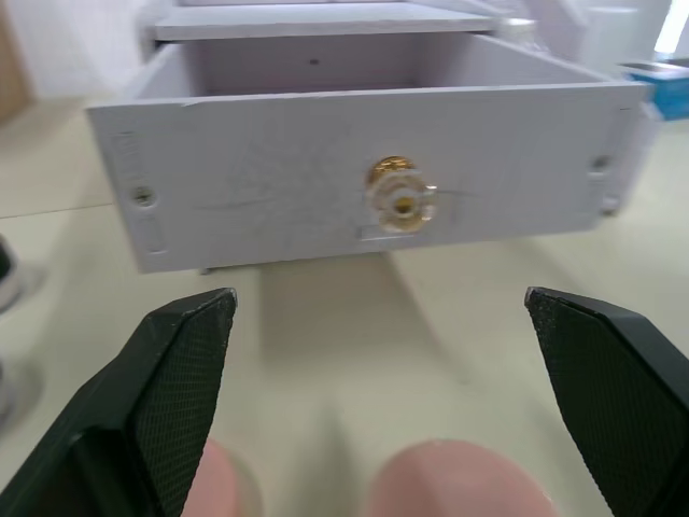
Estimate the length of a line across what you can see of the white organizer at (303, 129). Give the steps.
Physical size ~ 16.1 cm
Opposite edges: (99, 143), (640, 107)
Size in the image = sqrt((640 - 99)**2 + (143 - 107)**2) = 542 px
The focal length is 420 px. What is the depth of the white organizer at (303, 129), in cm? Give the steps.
Depth = focal length * physical size / size in the image = 420 * 16.1 / 542 = 12.5 cm
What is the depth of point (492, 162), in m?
0.133
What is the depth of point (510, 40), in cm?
22.8
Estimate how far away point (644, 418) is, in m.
0.062
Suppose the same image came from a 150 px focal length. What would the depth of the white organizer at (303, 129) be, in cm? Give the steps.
Depth = focal length * physical size / size in the image = 150 * 16.1 / 542 = 4.5 cm
